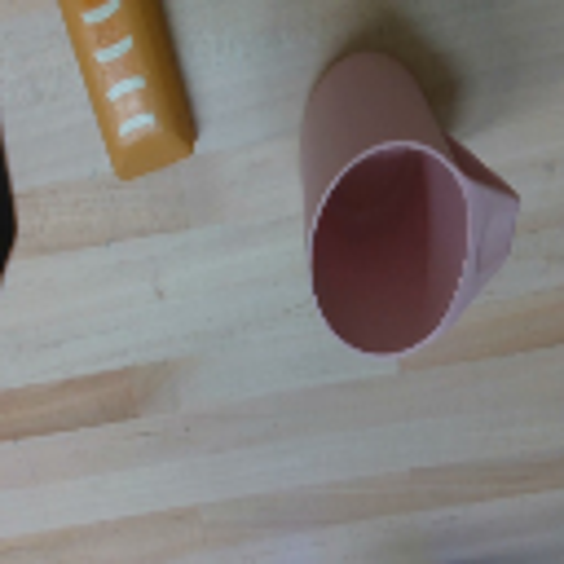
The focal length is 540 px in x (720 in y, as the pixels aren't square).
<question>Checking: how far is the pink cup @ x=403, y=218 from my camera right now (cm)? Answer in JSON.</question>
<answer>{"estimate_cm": 31.0}</answer>
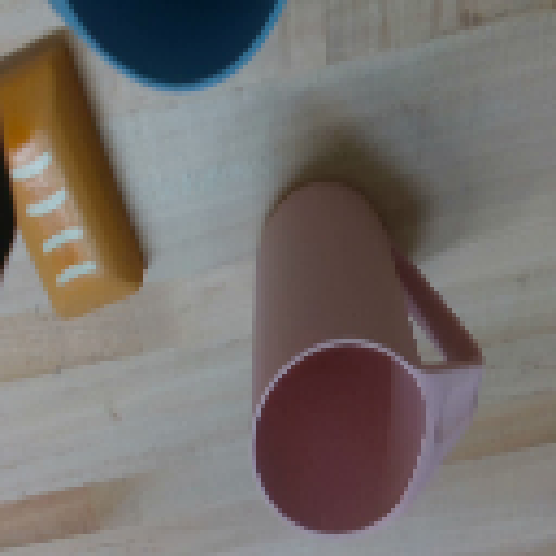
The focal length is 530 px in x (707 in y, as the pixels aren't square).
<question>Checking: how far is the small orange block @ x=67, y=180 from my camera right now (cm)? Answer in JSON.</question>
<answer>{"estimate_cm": 24.3}</answer>
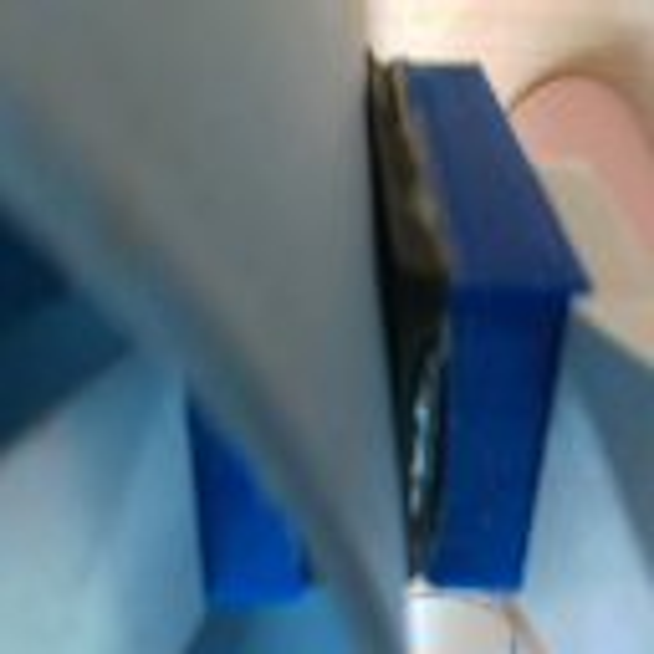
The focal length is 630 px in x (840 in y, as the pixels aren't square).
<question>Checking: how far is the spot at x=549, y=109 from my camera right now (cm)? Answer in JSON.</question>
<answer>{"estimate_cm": 30.3}</answer>
